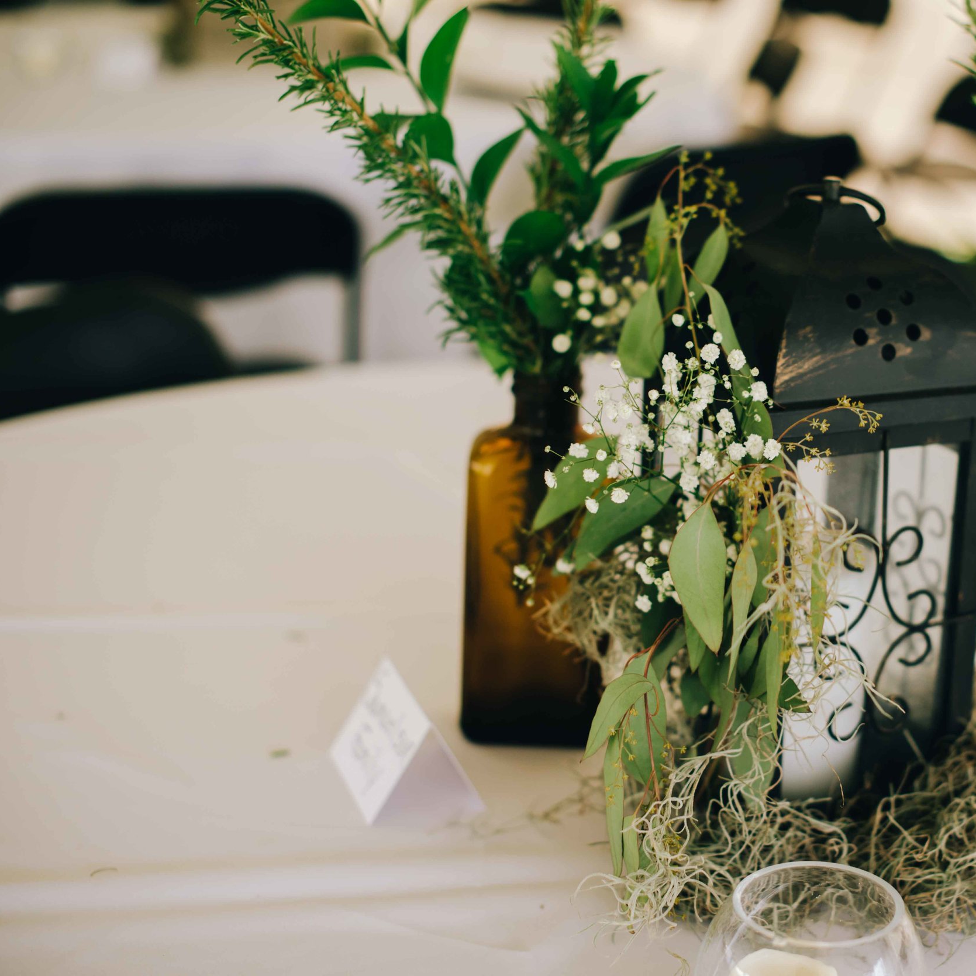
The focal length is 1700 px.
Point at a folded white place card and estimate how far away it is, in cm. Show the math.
Position in the image: (400, 758)
Edges: (362, 697), (441, 823)
Size in the image = √((441 − 362)² + (823 − 697)²) = 149 px
Physical size ≈ 6.4 cm
Depth = focal length × physical size / size in the image = 1700 × 6.4 / 149 = 73.0 cm
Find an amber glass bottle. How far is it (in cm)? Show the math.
Position in the image: (495, 611)
Edges: (516, 380), (518, 742)
Size in the image = √((518 − 516)² + (742 − 380)²) = 362 px
Physical size ≈ 16.2 cm
Depth = focal length × physical size / size in the image = 1700 × 16.2 / 362 = 76.1 cm
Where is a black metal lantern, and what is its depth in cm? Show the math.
Position in the image: (896, 469)
Edges: (830, 180), (944, 737)
Size in the image = √((944 − 830)² + (737 − 180)²) = 569 px
Physical size ≈ 22.6 cm
Depth = focal length × physical size / size in the image = 1700 × 22.6 / 569 = 67.5 cm
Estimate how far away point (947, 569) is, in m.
0.704
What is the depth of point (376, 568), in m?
0.963
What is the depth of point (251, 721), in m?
0.797
